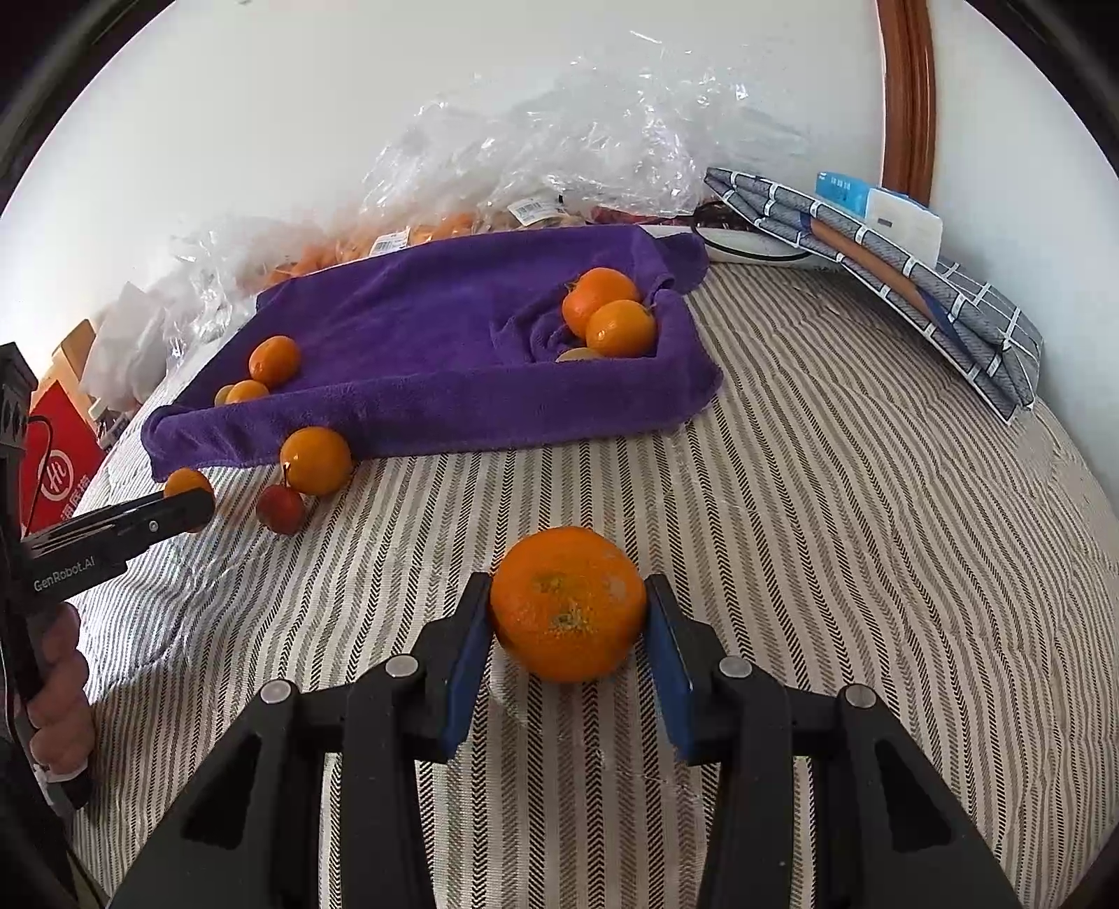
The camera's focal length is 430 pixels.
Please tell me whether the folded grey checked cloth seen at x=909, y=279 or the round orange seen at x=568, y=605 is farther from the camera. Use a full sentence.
Out of the folded grey checked cloth seen at x=909, y=279 and the round orange seen at x=568, y=605, the one further from the camera is the folded grey checked cloth.

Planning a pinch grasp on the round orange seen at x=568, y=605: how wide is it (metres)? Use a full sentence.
The breadth of the round orange seen at x=568, y=605 is about 0.041 m.

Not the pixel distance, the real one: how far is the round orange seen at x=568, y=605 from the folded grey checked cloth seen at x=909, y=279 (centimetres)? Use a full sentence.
The round orange seen at x=568, y=605 and the folded grey checked cloth seen at x=909, y=279 are 29.9 cm apart.

